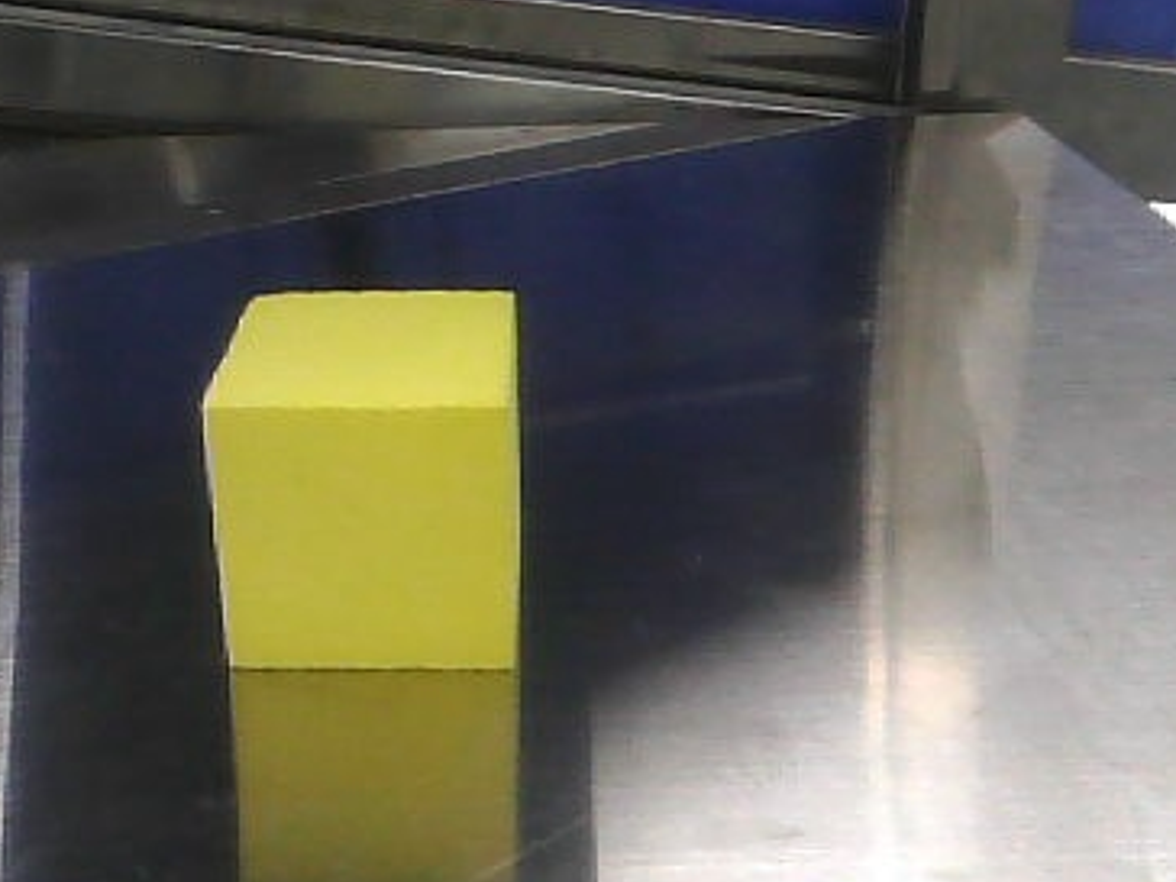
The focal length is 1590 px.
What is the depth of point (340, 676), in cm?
32.7
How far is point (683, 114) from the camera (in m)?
0.762
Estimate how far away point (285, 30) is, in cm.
74.9
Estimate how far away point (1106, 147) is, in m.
0.800
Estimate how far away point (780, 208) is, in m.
0.832
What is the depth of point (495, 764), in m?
0.334
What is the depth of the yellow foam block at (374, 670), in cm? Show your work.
Edges: (231, 670), (518, 670)
True size ≈ 5.9 cm
Size in the image = 518 - 231 = 287 px
Depth = focal length · true size / size in the image = 1590 · 5.9 / 287 = 32.7 cm
